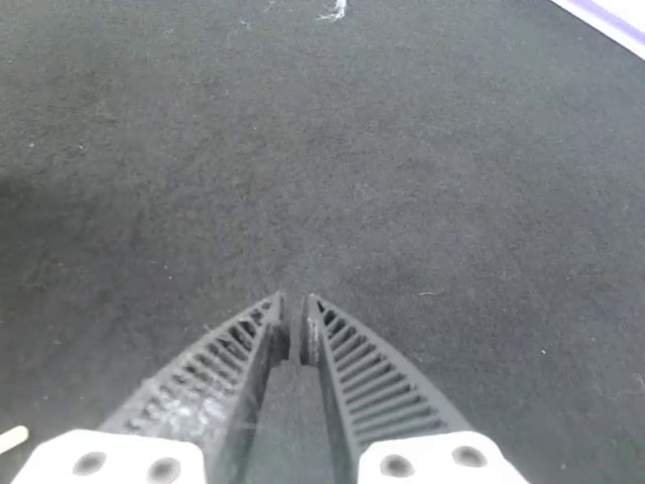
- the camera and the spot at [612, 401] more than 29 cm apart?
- No.
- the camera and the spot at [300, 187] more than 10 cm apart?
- Yes.
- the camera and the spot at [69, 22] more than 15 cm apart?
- Yes.
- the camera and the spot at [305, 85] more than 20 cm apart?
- Yes.
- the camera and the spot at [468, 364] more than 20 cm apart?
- No.
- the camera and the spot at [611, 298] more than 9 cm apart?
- Yes.
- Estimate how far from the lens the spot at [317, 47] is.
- Somewhere near 26.0 cm.
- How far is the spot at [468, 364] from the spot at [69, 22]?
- That's roughly 30.1 cm.
